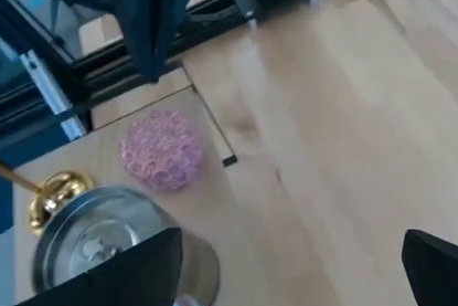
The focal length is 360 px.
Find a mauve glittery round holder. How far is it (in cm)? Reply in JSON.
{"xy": [160, 143], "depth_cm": 27.6}
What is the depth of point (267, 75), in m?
0.525
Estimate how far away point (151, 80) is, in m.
0.217
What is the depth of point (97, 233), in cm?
19.4
